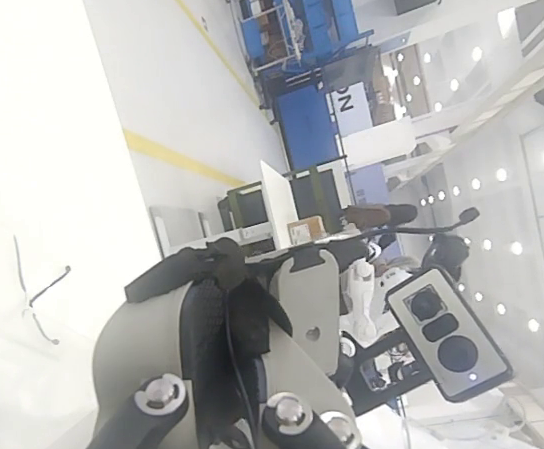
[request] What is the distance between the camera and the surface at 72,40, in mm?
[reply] 557 mm
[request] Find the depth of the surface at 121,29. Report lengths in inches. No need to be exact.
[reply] 98 in
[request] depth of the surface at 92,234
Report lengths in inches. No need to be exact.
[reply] 18 in
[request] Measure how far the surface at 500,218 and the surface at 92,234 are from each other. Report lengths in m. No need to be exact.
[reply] 6.72 m
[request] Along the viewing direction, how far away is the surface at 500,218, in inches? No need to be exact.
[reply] 251 in
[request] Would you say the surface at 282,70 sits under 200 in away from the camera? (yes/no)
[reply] No
